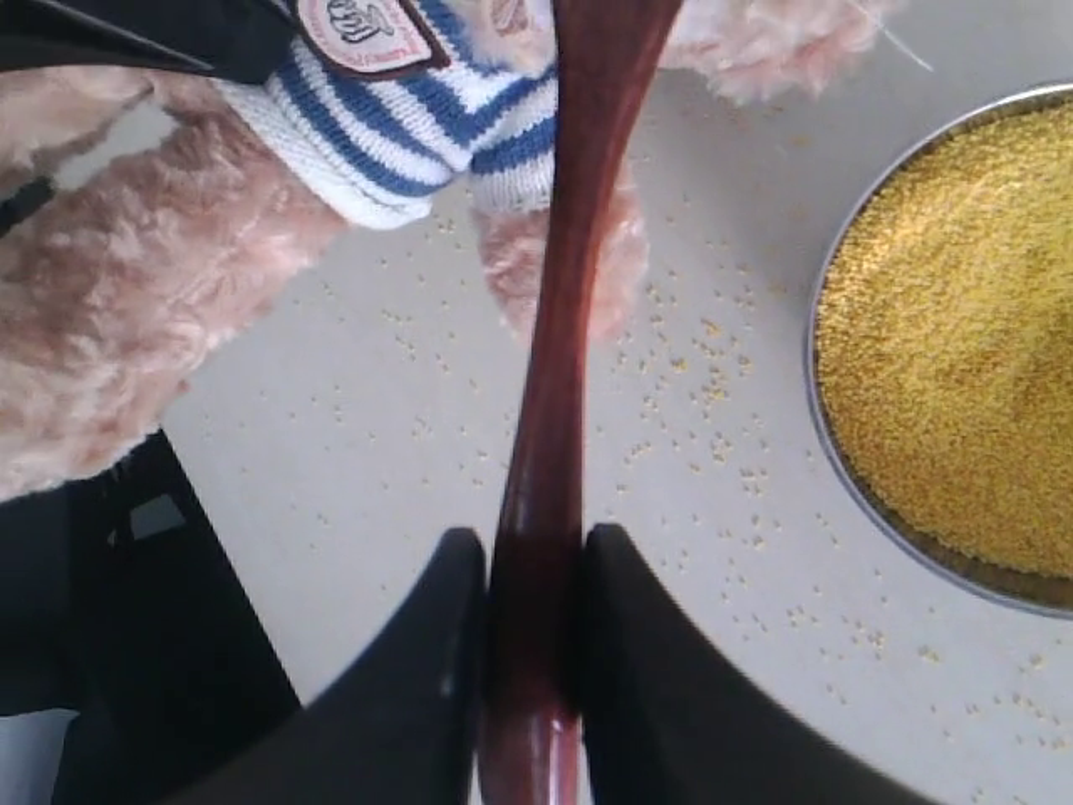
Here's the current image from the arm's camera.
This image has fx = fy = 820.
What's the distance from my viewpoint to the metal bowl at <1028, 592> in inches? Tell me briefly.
Looks like 8.8 in.
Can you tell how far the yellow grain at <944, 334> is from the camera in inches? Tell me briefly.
Estimated at 9.4 in.
